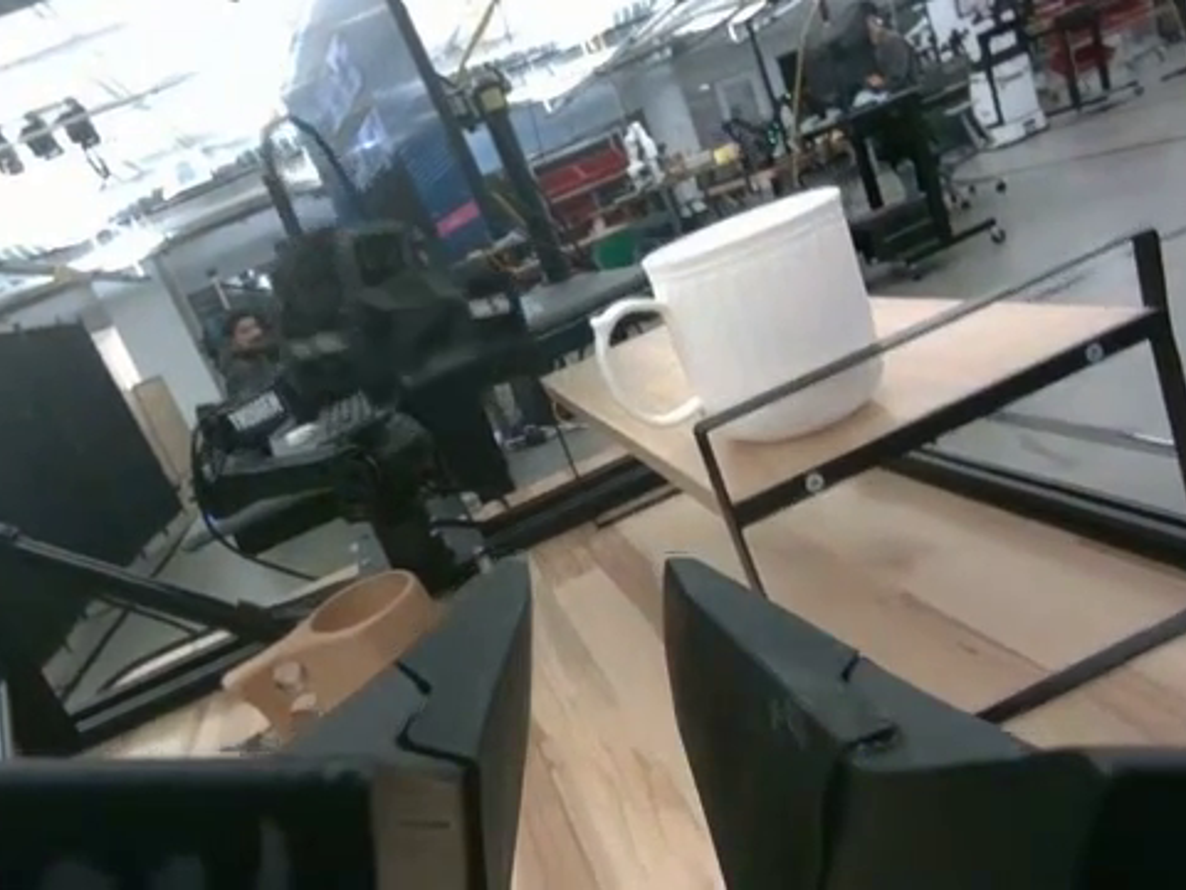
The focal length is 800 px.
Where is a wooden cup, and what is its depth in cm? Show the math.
Position in the image: (376, 616)
Edges: (258, 706), (422, 587)
Size in the image = sqrt((422 - 258)^2 + (706 - 587)^2) = 203 px
Physical size: about 14.3 cm
Distance = focal length * physical size / size in the image = 800 * 14.3 / 203 = 56.4 cm
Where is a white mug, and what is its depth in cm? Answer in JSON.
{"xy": [759, 305], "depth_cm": 31.9}
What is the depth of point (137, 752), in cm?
65.4
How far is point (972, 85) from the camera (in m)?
4.880
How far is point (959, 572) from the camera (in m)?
0.458
